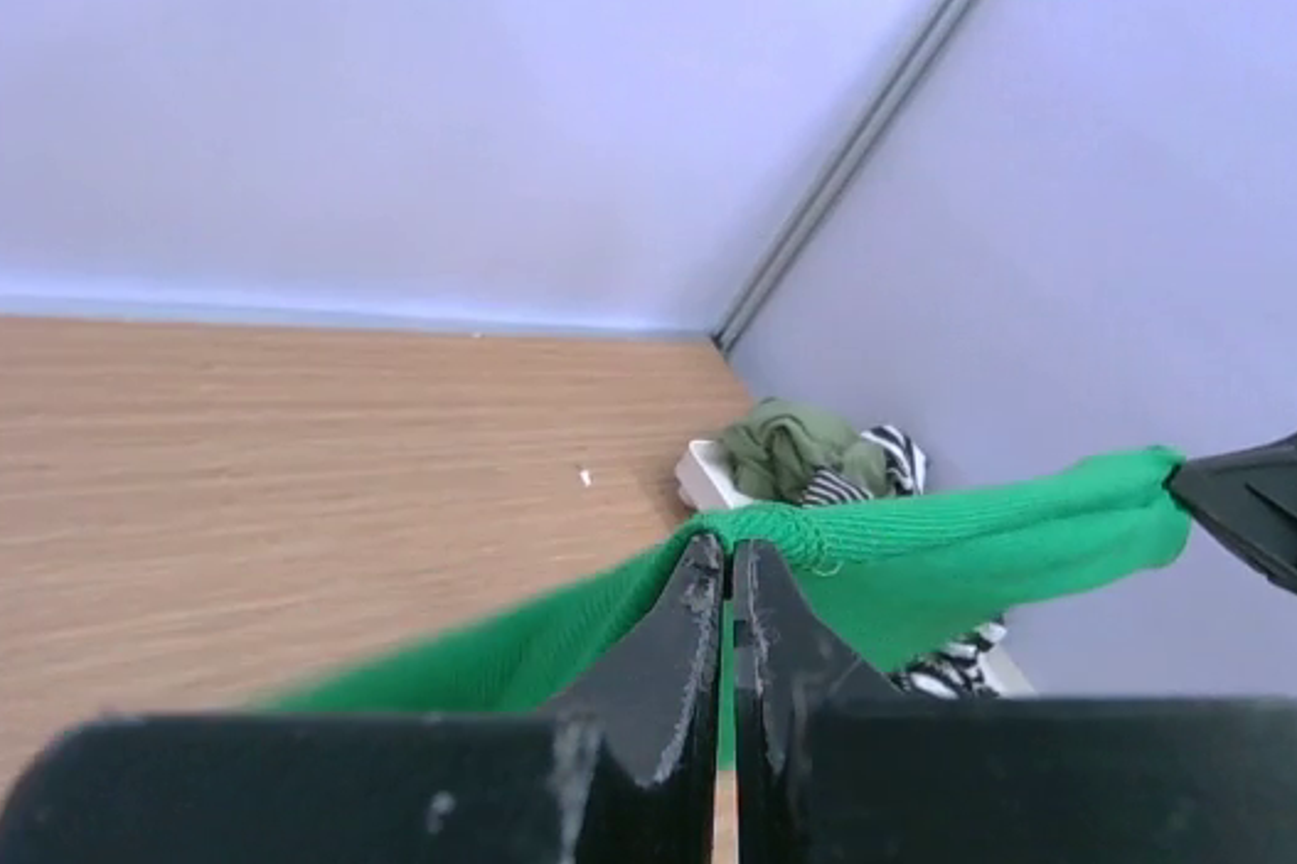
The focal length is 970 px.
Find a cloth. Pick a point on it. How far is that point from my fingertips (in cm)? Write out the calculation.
Where the fingertips would meet: pixel (733, 540), depth ≈ 14.9 cm
Cloth: pixel (783, 441), depth ≈ 93.5 cm
Ahead = object depth − fingertip depth = 93.5 − 14.9 = 78.6 cm
Right of the fingertips ≈ 3.1 cm
Down from the fingertips ≈ 0.1 cm
Distance = √(ahead² + right² + down²) = √(78.6² + 3.1² + 0.1²) = 78.7 cm
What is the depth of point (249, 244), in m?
0.790
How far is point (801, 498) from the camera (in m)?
0.960
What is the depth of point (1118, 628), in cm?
93.6
